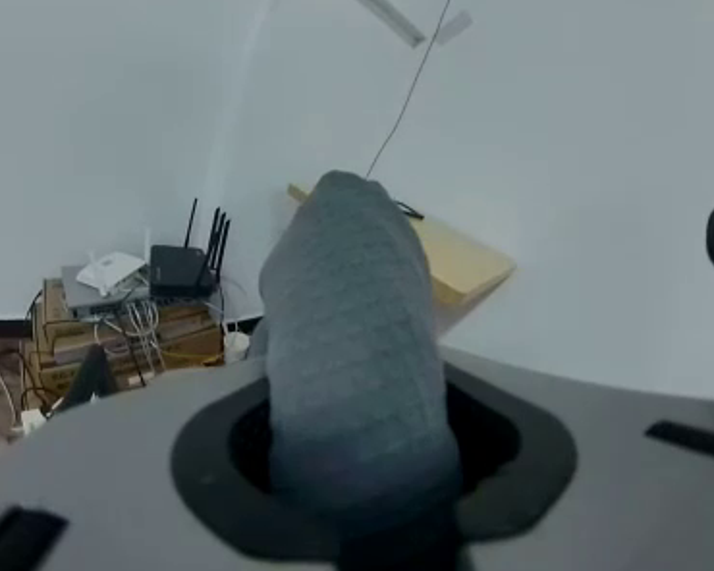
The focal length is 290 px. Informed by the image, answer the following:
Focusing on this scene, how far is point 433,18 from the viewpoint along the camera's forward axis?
0.835 metres

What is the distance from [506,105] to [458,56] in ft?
1.039

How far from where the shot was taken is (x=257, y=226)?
0.951 m

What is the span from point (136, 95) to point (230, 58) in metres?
0.289

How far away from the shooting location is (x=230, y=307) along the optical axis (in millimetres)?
1062

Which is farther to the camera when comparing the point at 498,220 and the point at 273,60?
the point at 498,220

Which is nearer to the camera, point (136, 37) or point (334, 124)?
point (136, 37)

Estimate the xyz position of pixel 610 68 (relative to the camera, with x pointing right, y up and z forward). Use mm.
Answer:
(846, 647, 578)

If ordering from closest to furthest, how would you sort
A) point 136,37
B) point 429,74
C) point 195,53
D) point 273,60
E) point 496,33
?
point 136,37
point 195,53
point 273,60
point 496,33
point 429,74

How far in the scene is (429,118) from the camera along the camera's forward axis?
1.040 m

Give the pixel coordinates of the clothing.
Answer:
[348, 311]

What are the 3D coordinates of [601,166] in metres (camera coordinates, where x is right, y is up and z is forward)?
(0.776, 0.327, 0.695)

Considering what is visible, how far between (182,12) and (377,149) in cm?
87.3

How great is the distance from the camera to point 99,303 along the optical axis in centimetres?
58.3

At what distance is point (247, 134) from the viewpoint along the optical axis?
74.3 centimetres

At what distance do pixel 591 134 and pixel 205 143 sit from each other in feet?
4.029

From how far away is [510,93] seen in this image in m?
0.818

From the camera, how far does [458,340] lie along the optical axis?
1.133 meters
